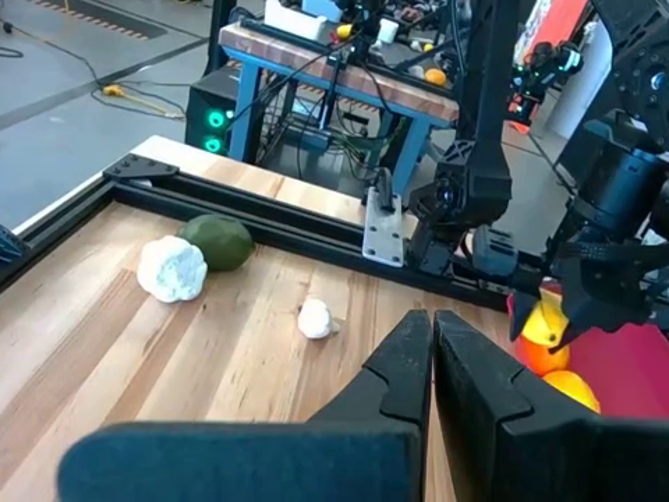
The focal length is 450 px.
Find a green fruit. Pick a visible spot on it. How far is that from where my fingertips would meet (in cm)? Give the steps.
Where the fingertips would meet: pixel (435, 333), depth ≈ 11.0 cm
Green fruit: pixel (215, 232), depth ≈ 43.6 cm
Ahead = object depth - fingertip depth = 43.6 - 11.0 = 32.6 cm
Right of the fingertips ≈ -18.2 cm
Down from the fingertips ≈ -4.1 cm
Straight-line distance = √(ahead² + right² + down²) = √(32.6² + (-18.2)² + (-4.1)²) = 37.6 cm
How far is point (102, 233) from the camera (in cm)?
44.6
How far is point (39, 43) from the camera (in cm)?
301.5
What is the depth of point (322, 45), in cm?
150.0
